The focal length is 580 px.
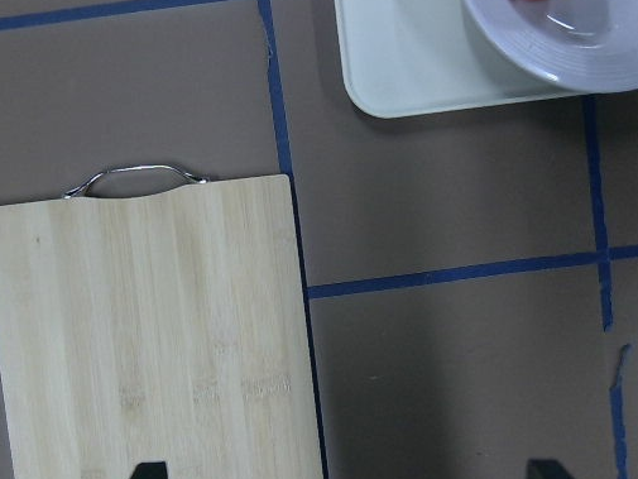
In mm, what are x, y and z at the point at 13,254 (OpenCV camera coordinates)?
(-236, 12, 442)

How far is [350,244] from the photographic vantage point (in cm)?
46.5

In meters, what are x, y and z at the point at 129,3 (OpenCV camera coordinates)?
(-0.148, -0.184, 0.457)

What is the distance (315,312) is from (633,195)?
0.268m

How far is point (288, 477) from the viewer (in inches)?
17.83

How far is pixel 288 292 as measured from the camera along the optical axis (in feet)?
1.492

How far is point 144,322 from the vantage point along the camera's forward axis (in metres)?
0.447

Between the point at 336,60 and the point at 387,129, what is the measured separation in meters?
0.067

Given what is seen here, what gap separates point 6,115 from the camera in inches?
17.90

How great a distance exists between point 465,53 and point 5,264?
391 mm

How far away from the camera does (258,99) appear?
1.512ft

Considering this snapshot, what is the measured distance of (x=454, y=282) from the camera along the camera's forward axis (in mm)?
466

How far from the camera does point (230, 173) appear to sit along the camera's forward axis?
460 mm

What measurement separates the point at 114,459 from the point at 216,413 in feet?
0.288

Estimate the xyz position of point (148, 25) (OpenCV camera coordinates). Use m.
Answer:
(-0.133, -0.166, 0.458)

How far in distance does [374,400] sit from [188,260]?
0.184m

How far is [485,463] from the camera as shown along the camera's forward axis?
0.467 m

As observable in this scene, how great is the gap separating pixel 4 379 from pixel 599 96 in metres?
0.515
